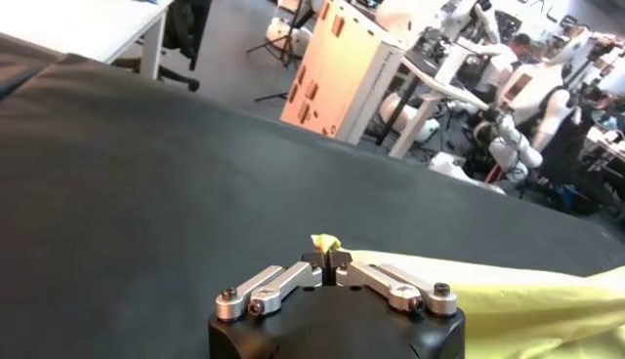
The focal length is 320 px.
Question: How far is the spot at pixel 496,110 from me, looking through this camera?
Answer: ~165 centimeters

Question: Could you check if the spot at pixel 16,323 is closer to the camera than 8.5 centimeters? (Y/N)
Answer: N

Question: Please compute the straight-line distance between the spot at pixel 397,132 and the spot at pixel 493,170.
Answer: ~104 centimeters

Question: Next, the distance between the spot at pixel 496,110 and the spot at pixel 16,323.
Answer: ~190 centimeters

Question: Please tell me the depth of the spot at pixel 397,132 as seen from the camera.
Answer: ~299 centimeters

